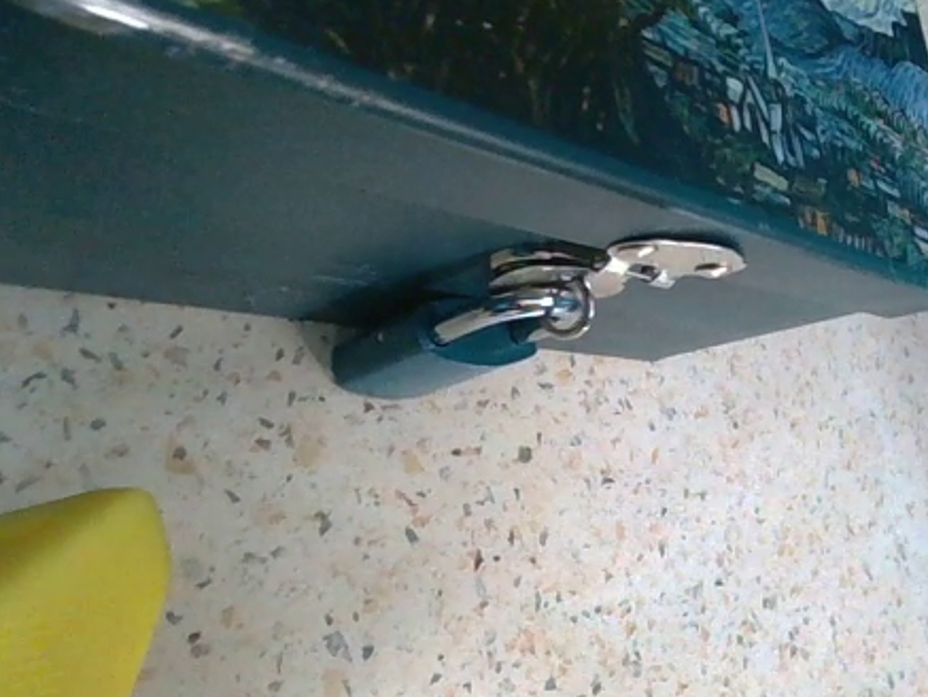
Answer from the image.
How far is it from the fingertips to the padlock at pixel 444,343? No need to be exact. about 4 cm
